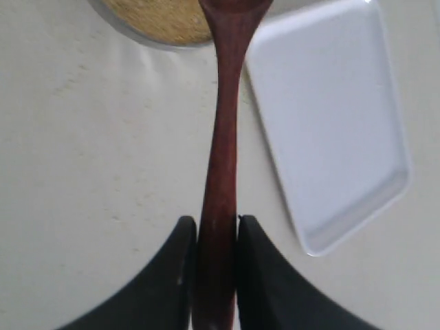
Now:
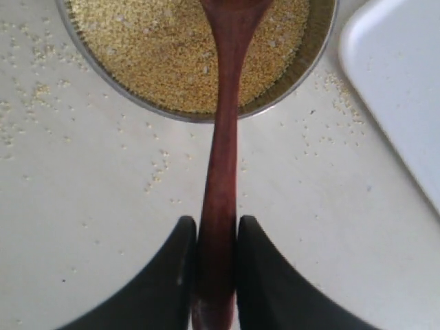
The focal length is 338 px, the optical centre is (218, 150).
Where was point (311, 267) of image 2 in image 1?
[181, 209]
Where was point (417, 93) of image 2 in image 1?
[289, 98]
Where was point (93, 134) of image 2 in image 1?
[19, 25]
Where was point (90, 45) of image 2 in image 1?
out of view
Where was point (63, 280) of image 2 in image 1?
out of view
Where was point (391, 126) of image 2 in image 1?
[267, 115]
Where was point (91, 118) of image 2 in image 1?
[21, 11]
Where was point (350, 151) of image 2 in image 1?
hidden
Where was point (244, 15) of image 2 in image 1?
moved
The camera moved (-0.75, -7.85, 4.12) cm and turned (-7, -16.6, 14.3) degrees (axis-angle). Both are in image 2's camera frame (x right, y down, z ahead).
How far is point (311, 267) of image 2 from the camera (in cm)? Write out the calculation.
Same point in image 1: (181, 209)
Lens distortion: small
Without the rotation = (181, 209) rotated by (7, 16.6, -14.3) degrees = (289, 163)
Shift in y = 163 − 267 = -104 px
Pixels from centre = 163 − 150 = 13 px
Depth = (focal length × move down − pixels from centre × move ahead) / shift = (338 × (-7.85) − 13 × 4.12) / (-104) = (-2653.3 − 53.56) / (-104) = -2706.86 / (-104) = 26.0 cm
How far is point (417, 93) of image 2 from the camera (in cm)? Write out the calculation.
Same point in image 1: (289, 98)
Lens distortion: small
Without the rotation = (289, 98) rotated by (7, 16.6, -14.3) degrees = (381, 15)
Shift in y = 15 − 93 = -78 px
Pixels from centre = 15 − 150 = -135 px
Depth = (focal length × move down − pixels from centre × move ahead) / shift = (338 × (-7.85) − (-135) × 4.12) / (-78) = (-2653.3 − (-556.2)) / (-78) = -2097.1 / (-78) = 26.9 cm
